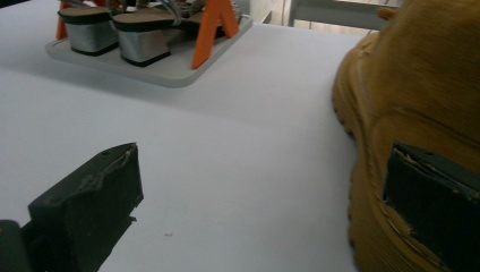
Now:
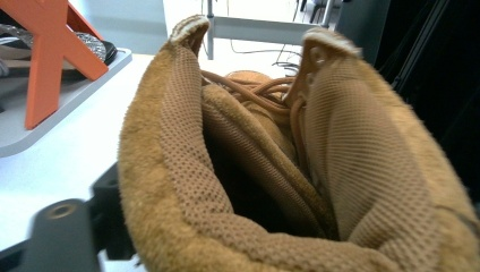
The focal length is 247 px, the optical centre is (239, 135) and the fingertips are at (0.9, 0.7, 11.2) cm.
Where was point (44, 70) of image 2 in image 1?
[209, 22]
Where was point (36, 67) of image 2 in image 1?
[206, 18]
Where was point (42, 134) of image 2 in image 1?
[199, 75]
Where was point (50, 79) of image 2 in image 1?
[210, 31]
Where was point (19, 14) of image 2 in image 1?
out of view
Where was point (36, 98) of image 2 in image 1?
[202, 44]
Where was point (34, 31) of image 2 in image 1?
out of view
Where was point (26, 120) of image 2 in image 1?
[193, 61]
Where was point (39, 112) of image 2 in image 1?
[200, 57]
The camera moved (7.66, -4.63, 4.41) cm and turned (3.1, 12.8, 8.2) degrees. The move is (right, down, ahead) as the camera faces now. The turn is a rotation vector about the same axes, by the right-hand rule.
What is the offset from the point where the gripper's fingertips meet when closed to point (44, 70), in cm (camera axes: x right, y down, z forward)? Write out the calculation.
Same point in image 1: (209, 22)
Lens distortion: small
Corrected for the turn = (209, 22) rotated by (-3.1, -12.8, -8.2) degrees = (136, 41)
Disparity in x = 136 − 44 = 92 px
Pixels from centre = 136 − 239 = -103 px
Depth = (focal length × move right − pixels from centre × move ahead) / disparity = (247 × 7.66 − (-103) × 4.41) / 92 = (1892.02 − (-454.23)) / 92 = 2346.25 / 92 = 25.5 cm
Right of the camera ≈ -20.4 cm
Down from the camera ≈ -6.7 cm
Offset = (right, down, depth) − fingertips = (-20.4, -6.7, 25.5) − (0.9, 0.7, 11.2) = (-21.3, -7.4, 14.3) cm
Between the fingers? no
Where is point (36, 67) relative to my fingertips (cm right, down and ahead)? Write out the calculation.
Same point in image 1: (206, 18)
Lens distortion: small
Corrected for the turn = (206, 18) rotated by (-3.1, -12.8, -8.2) degrees = (132, 37)
Disparity in x = 132 − 36 = 96 px
Pixels from centre = 132 − 239 = -107 px
Depth = (focal length × move right − pixels from centre × move ahead) / disparity = (247 × 7.66 − (-107) × 4.41) / 96 = (1892.02 − (-471.87)) / 96 = 2363.89 / 96 = 24.6 cm
Right of the camera ≈ -20.4 cm
Down from the camera ≈ -6.9 cm
Offset = (right, down, depth) − fingertips = (-20.4, -6.9, 24.6) − (0.9, 0.7, 11.2) = (-21.3, -7.6, 13.4) cm
Between the fingers? no
